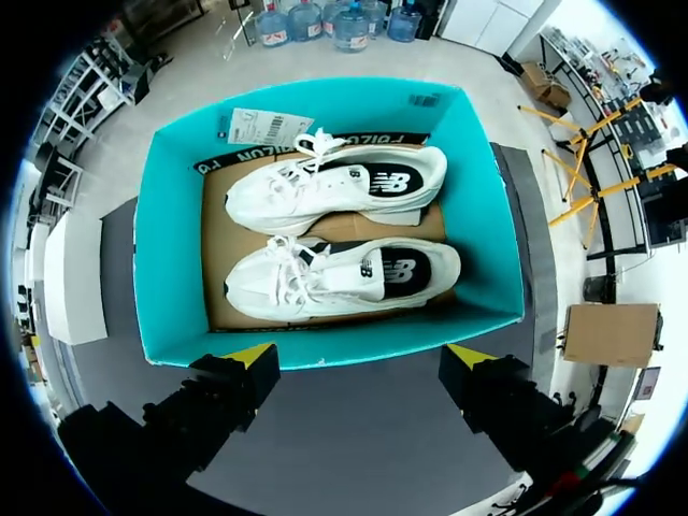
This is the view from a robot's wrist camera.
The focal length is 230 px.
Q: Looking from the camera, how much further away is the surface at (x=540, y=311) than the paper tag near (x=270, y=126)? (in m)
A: 0.111m
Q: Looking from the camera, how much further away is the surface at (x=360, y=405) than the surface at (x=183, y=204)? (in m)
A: 0.064m
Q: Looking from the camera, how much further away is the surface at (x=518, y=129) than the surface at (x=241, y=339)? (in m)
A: 1.051m
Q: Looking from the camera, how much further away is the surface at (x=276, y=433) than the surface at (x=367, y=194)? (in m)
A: 0.052m
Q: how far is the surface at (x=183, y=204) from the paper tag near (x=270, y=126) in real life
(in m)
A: 0.169m
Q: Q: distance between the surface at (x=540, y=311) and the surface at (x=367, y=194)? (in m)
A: 0.421m
